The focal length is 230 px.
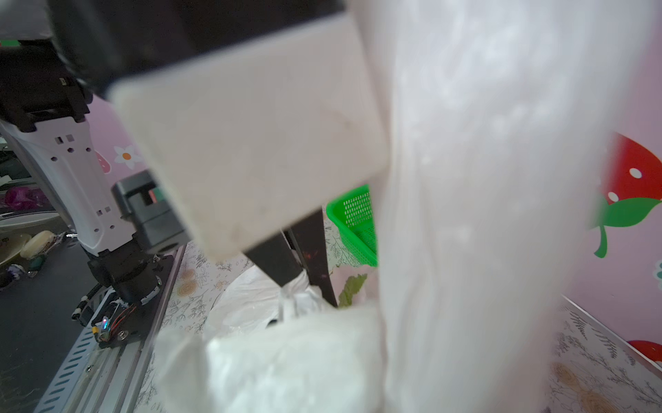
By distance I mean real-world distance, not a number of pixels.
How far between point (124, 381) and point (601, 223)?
0.799 m

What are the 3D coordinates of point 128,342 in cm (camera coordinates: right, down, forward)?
(-34.2, 23.0, 39.9)

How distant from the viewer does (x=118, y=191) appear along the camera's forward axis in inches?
3.11

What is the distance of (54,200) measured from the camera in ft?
1.036

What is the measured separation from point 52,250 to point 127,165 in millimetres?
268

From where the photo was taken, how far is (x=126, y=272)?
1.395ft

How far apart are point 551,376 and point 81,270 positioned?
917 mm

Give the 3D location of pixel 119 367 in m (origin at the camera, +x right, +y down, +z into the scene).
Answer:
(-0.331, 0.249, 0.369)

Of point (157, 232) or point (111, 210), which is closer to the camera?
point (157, 232)

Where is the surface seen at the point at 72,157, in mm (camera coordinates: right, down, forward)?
(-322, -51, 293)

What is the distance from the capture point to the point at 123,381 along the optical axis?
353 mm

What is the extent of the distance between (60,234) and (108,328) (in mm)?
417

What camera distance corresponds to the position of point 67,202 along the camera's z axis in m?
0.314

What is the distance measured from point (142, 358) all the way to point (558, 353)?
0.658 meters

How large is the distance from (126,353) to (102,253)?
162 mm

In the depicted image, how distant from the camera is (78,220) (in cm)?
33.3

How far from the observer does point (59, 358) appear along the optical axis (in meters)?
0.382

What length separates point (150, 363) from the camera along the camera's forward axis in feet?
1.217

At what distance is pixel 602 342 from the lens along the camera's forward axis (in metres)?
0.364
